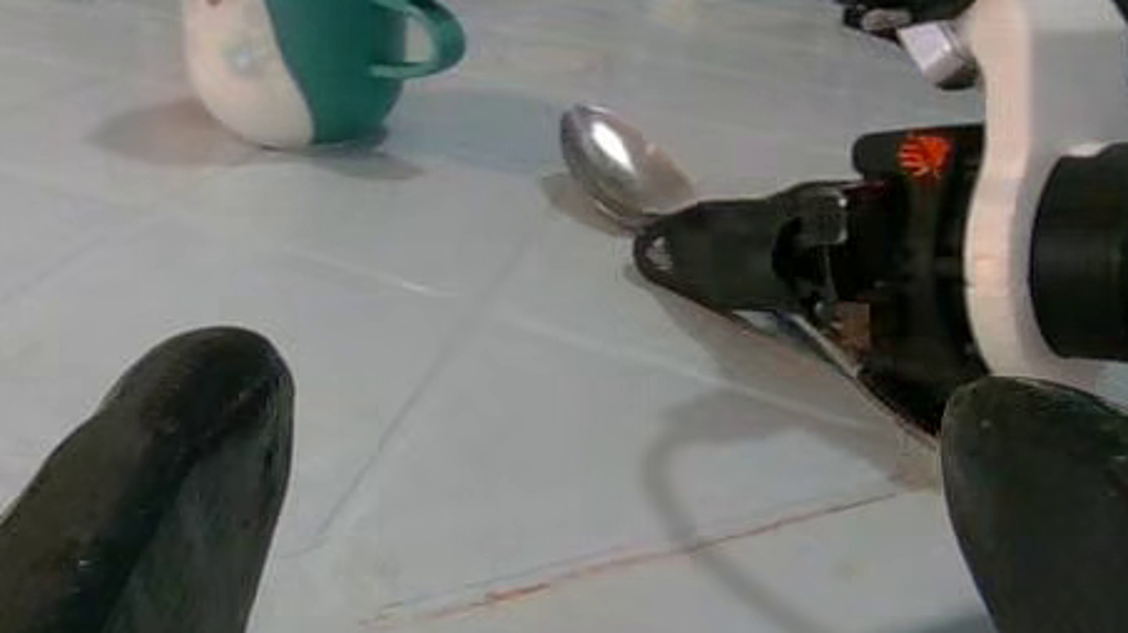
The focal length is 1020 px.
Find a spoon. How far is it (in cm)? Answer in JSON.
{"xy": [623, 173], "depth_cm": 34.3}
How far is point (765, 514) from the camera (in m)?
0.21
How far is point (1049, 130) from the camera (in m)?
0.21
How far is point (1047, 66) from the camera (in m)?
0.21
